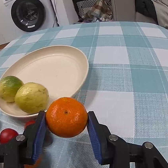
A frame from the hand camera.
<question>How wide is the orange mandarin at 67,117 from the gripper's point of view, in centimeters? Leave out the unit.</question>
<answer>3.9</answer>
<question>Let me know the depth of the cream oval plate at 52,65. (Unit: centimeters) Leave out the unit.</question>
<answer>27.1</answer>
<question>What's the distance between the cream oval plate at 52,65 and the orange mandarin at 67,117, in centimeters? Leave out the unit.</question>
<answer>18.6</answer>
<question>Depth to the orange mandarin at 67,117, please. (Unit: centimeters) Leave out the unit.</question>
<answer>10.2</answer>
